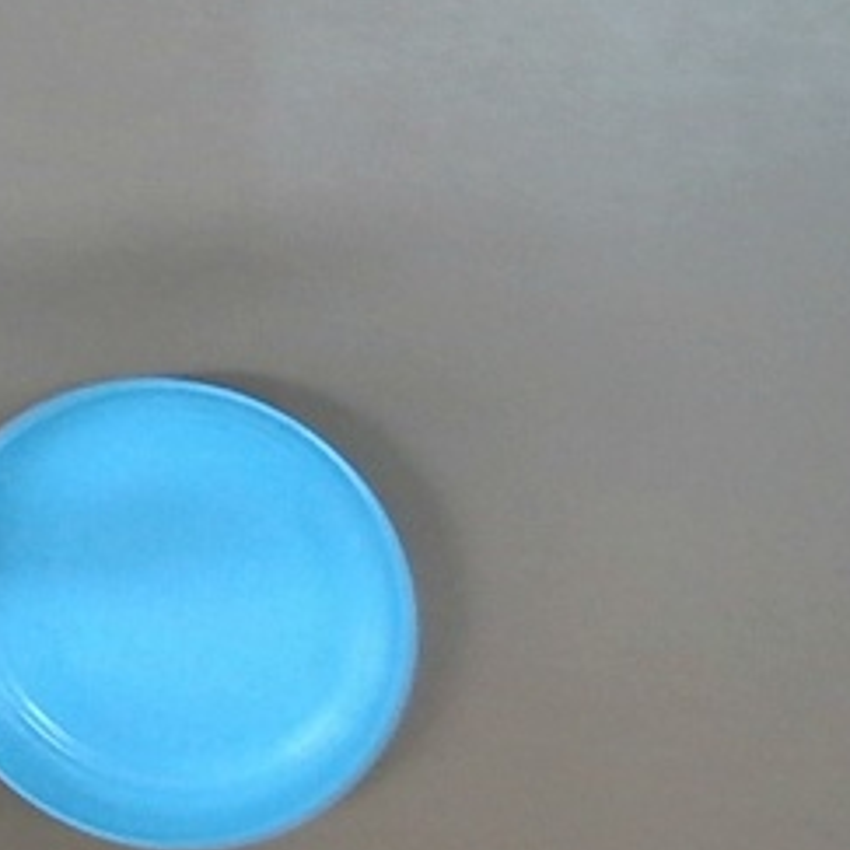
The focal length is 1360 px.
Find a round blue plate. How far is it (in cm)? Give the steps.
Location: (166, 578)
Endpoints: (167, 379), (167, 848)
Span in the image = 848 − 379 = 469 px
Actual span ≈ 19.7 cm
Depth = focal length × actual span ÷ span in the image = 1360 × 19.7 ÷ 469 = 57.1 cm
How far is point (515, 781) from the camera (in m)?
0.567
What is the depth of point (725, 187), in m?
0.507
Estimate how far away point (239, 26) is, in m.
0.509
